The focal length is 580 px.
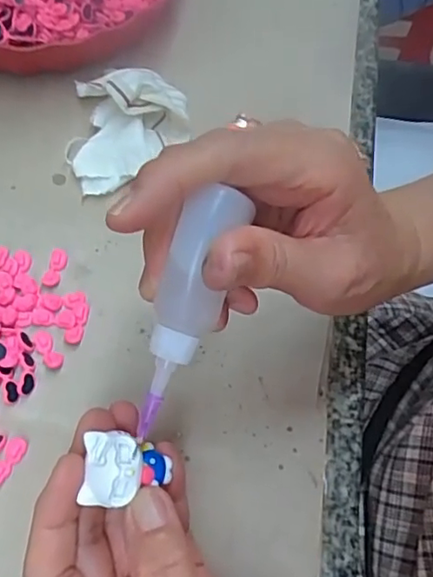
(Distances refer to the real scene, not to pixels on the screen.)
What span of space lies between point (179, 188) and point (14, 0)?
0.268 m

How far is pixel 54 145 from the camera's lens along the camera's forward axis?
373 mm

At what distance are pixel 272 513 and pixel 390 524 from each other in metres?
0.061

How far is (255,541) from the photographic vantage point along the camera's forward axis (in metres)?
0.278

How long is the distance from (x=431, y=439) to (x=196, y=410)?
4.52 inches

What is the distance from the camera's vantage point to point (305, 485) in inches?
11.38

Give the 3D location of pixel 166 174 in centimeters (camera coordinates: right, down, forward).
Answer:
(-1.6, -3.6, 17.7)

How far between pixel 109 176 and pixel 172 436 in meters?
0.166

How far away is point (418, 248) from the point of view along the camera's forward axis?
254 mm

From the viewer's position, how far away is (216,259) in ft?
0.585

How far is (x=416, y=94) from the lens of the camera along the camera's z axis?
0.688m

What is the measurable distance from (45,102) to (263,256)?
0.863 ft

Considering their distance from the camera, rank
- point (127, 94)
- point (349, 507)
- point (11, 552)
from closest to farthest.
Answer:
point (11, 552), point (349, 507), point (127, 94)

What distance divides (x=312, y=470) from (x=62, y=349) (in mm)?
142

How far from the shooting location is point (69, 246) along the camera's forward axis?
0.340m

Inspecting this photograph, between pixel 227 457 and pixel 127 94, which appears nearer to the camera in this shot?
pixel 227 457

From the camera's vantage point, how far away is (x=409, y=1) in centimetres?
89.5

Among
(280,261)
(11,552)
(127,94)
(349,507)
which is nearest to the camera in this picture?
(280,261)

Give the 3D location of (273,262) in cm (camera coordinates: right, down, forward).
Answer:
(1.9, -0.9, 19.5)

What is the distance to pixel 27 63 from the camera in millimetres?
366

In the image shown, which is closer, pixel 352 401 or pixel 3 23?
pixel 352 401

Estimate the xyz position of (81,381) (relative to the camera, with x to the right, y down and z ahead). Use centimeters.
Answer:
(-7.2, 4.9, 30.4)

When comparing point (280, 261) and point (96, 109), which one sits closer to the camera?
point (280, 261)
